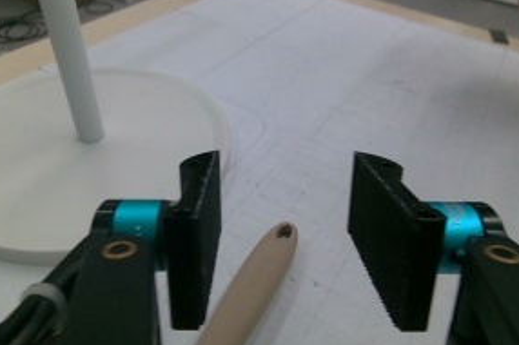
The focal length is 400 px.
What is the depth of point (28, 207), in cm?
24.1
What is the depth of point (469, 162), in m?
0.325
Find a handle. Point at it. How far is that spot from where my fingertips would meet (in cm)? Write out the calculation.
Where the fingertips would meet: pixel (282, 191), depth: about 11.4 cm
Handle: pixel (258, 278), depth: about 21.2 cm
Ahead = object depth - fingertip depth = 21.2 - 11.4 = 9.8 cm
Right of the fingertips: about -0.4 cm
Down from the fingertips: about 5.4 cm
Distance = sqrt(ahead^2 + right^2 + down^2) = sqrt(9.8^2 + (-0.4)^2 + 5.4^2) = 11.2 cm
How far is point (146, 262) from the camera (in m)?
0.066
